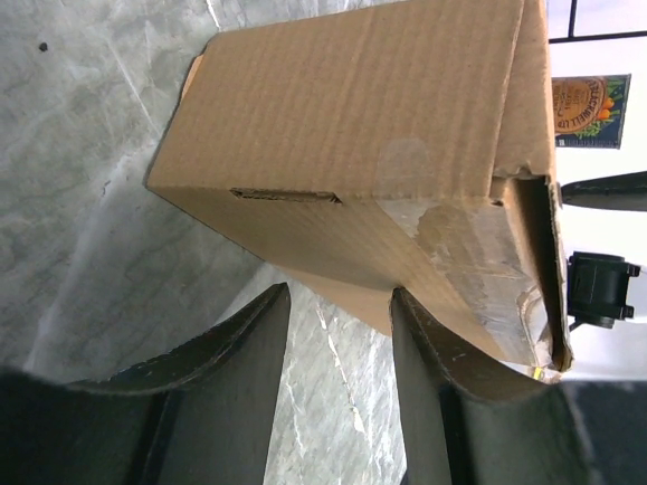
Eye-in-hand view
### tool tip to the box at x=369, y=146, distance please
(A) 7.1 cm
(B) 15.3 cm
A

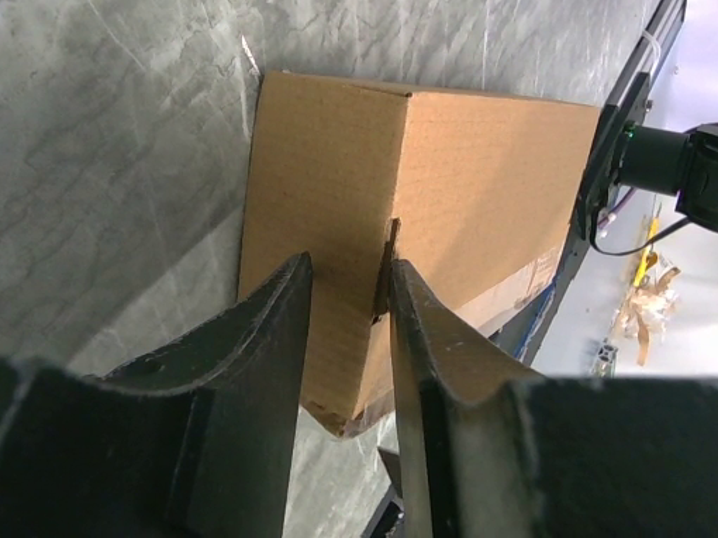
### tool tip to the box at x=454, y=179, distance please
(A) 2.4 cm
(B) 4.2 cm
B

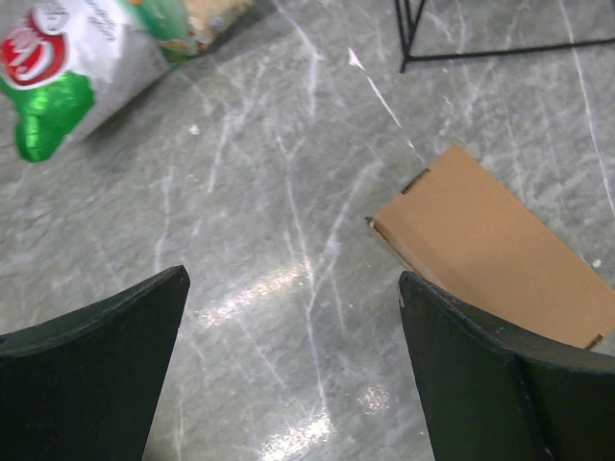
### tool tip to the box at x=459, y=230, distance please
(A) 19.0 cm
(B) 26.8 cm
A

